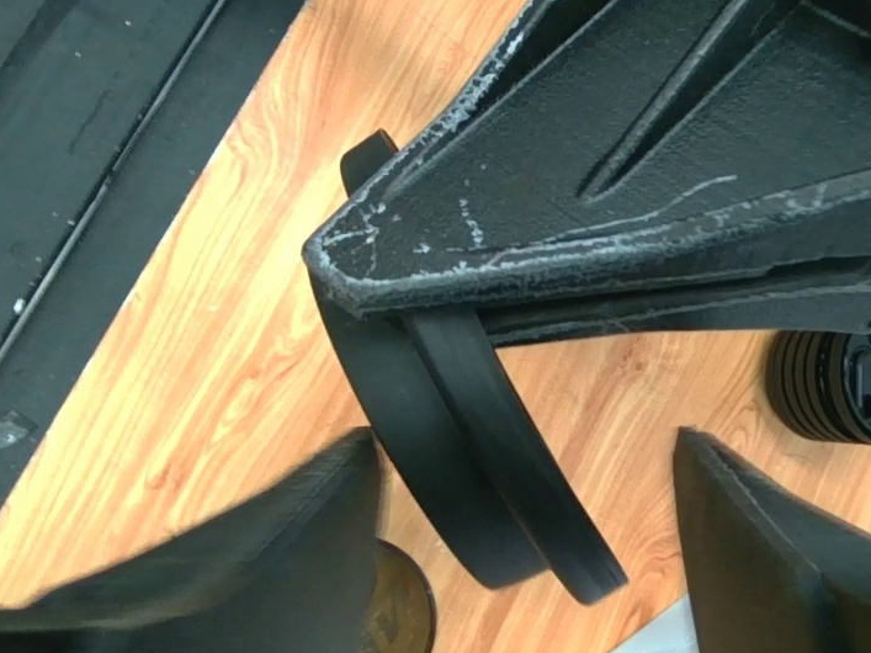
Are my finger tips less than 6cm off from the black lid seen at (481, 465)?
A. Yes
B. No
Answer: A
